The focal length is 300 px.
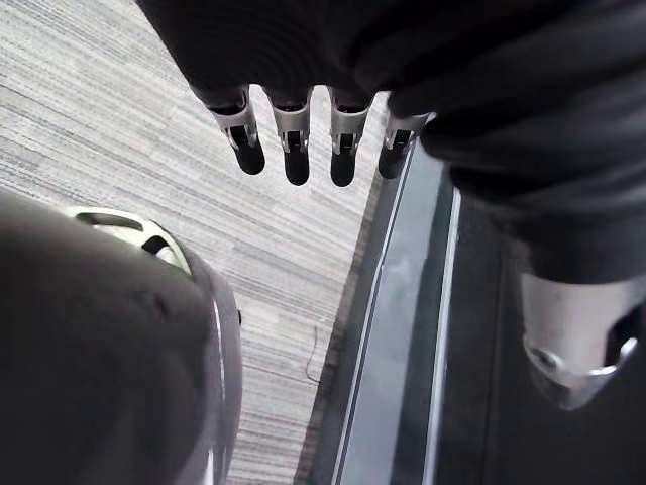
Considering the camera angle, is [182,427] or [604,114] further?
[182,427]

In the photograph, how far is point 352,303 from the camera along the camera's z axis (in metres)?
0.637

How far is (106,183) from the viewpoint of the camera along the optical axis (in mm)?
490

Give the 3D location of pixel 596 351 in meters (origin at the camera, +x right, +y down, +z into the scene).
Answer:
(0.066, 0.025, 0.077)

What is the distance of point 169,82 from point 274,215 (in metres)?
0.305

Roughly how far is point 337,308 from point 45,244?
1.802 feet

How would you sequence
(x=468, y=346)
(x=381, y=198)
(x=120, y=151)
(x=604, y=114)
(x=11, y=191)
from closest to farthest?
(x=604, y=114)
(x=11, y=191)
(x=120, y=151)
(x=468, y=346)
(x=381, y=198)

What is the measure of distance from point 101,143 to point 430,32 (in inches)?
23.90

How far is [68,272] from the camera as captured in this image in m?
0.119

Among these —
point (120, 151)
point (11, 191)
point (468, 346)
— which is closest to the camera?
point (11, 191)

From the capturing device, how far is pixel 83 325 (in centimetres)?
11.3

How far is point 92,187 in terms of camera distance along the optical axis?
480 mm

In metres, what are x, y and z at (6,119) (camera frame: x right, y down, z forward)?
(-0.480, -0.194, 0.444)

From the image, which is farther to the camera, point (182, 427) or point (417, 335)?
point (417, 335)

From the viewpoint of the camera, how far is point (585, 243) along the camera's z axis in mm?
62

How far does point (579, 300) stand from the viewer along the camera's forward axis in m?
0.070

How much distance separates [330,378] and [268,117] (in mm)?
550

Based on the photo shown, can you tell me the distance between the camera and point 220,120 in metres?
0.121

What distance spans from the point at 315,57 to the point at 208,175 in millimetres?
553

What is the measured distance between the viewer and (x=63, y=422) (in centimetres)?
9.5

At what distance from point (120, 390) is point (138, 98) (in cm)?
59.0

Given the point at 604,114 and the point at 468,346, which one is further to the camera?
the point at 468,346

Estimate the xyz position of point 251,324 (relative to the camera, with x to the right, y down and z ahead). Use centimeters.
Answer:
(-14.5, 13.2, 55.3)
